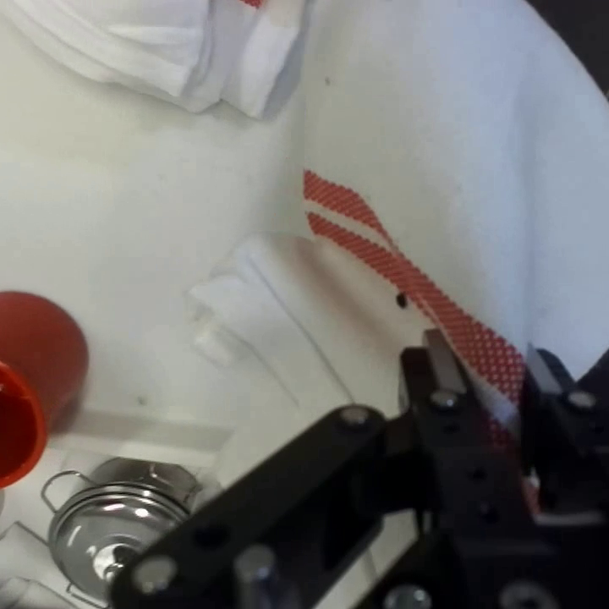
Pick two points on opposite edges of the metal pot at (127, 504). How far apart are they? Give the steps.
True size ≈ 8.9 cm
Edge pixels: (57, 564), (151, 462)
Size in pixels = √((151 - 57)² + (564 - 462)²) = 139 px
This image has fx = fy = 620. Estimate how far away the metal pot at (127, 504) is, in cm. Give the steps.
Distance from the camera = focal length · true size / size in pixels = 620 · 8.9 / 139 = 39.7 cm
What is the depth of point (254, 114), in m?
0.329
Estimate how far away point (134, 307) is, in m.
0.380
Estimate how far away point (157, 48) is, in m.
0.269
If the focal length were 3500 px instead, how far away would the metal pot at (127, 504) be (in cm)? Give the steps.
Distance from the camera = focal length · true size / size in pixels = 3500 · 8.9 / 139 = 224.1 cm
